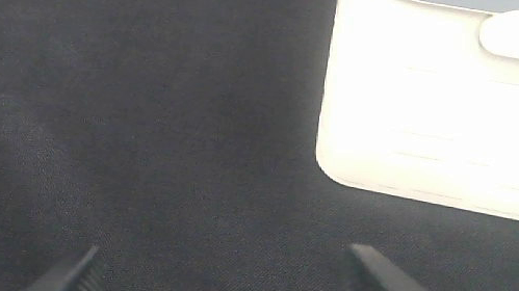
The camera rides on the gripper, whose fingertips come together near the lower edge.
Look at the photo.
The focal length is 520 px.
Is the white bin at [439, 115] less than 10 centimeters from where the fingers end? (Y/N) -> N
